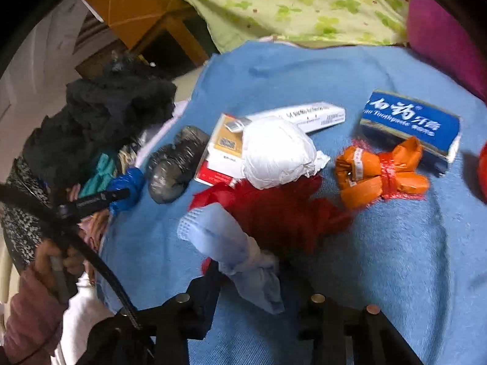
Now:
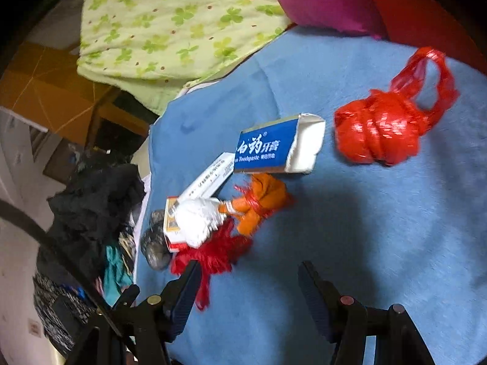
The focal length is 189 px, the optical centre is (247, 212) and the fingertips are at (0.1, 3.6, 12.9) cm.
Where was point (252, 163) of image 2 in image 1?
[395, 125]
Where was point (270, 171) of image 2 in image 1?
[425, 148]
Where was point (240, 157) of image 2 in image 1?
[375, 111]
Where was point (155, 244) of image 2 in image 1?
[172, 165]
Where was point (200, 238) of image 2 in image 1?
[282, 177]
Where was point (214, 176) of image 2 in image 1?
[313, 116]
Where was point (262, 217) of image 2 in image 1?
[381, 195]
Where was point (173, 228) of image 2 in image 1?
[224, 149]
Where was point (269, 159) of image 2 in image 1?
[424, 134]
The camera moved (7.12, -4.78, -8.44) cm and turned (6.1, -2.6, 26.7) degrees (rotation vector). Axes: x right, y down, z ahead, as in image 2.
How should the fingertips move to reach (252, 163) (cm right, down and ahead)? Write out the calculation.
Same point in image 1: (395, 125)
Lens distortion: too large to triangulate
Depth ~ 18.1 cm
Right of the camera = (x - centre x) * depth / focal length = (252 - 247) * 18.1 / 189 = 0.5 cm
Down from the camera = (y - centre y) * depth / focal length = (163 - 212) * 18.1 / 189 = -4.7 cm
From the fingertips = (right, down, depth) - fingertips = (0.5, -4.7, 18.1) - (0.1, 3.6, 12.9) = (0.4, -8.3, 5.2) cm
Is that point where the fingertips would close? no
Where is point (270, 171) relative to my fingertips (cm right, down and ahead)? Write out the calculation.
Same point in image 1: (425, 148)
Lens distortion: too large to triangulate
Depth ~ 16.3 cm
Right of the camera = (x - centre x) * depth / focal length = (270 - 247) * 16.3 / 189 = 2.0 cm
Down from the camera = (y - centre y) * depth / focal length = (171 - 212) * 16.3 / 189 = -3.5 cm
From the fingertips = (right, down, depth) - fingertips = (2.0, -3.5, 16.3) - (0.1, 3.6, 12.9) = (1.9, -7.1, 3.4) cm
Is that point where the fingertips would close? no
